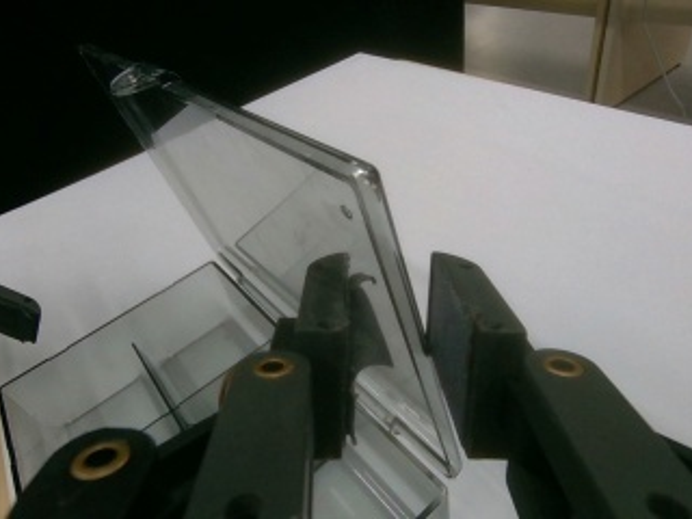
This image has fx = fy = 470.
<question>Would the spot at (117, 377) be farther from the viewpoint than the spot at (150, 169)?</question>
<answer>No</answer>
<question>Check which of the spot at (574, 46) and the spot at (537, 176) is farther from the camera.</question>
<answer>spot at (574, 46)</answer>
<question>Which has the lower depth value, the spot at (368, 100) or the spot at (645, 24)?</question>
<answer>spot at (368, 100)</answer>
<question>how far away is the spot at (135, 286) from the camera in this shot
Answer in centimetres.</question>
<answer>34</answer>
